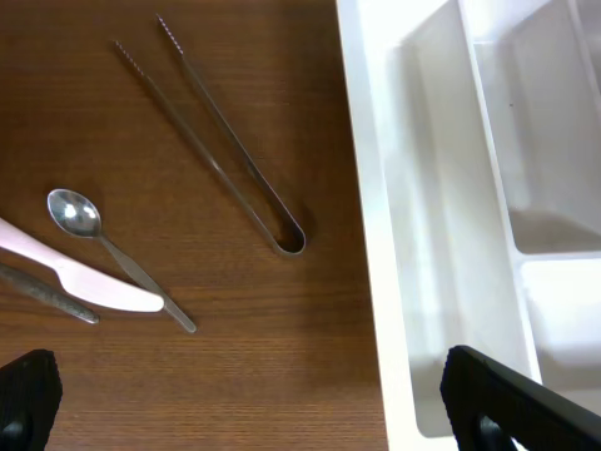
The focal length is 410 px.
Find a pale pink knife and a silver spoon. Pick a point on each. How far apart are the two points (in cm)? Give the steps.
Pale pink knife: at (87, 283), depth ≈ 28.7 cm
Silver spoon: at (73, 211), depth ≈ 28.2 cm
Difference in the image plane ≈ 5.2 cm
Depth difference = 28.7 − 28.2 = 0.5 cm
Straight-line distance = √(difference in the image plane² + depth difference²) = √(5.2² + 0.5²) = 5.2 cm
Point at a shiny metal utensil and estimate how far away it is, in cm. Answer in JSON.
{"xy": [291, 248], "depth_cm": 29.9}
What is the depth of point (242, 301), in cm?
29.0
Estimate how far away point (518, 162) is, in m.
0.320
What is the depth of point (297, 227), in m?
0.303
